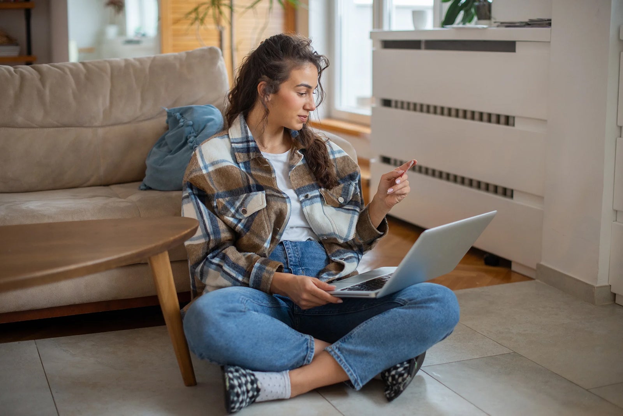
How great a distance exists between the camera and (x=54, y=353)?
6.37ft

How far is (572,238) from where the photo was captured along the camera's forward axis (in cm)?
241

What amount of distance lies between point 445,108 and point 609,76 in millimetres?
980

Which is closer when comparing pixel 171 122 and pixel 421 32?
pixel 171 122

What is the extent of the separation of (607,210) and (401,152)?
1.32 metres

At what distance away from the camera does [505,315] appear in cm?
223

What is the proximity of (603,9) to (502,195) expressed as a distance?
0.86 m

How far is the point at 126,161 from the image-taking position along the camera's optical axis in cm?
249

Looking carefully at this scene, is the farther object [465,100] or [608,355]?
[465,100]

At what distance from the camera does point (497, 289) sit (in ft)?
8.23

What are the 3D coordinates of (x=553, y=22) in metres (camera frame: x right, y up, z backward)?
(0.84, 0.64, -2.41)

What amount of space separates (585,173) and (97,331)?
5.45 ft

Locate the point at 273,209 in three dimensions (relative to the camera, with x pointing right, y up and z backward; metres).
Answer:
(-0.10, 0.00, -1.75)

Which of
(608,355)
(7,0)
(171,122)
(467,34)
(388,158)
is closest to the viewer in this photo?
(608,355)

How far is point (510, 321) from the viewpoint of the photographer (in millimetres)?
2180

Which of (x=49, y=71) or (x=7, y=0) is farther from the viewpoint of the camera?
(x=7, y=0)

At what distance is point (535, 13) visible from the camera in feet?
8.43

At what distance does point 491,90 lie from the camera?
2.77 meters

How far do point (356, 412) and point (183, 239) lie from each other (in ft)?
1.81

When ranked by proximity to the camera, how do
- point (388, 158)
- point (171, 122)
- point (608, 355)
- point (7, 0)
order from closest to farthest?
point (608, 355), point (171, 122), point (388, 158), point (7, 0)

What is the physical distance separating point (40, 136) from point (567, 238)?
1.87m

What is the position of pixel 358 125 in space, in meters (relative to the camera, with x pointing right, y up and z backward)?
(0.35, 0.61, -5.16)

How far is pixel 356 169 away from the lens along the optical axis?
190 cm
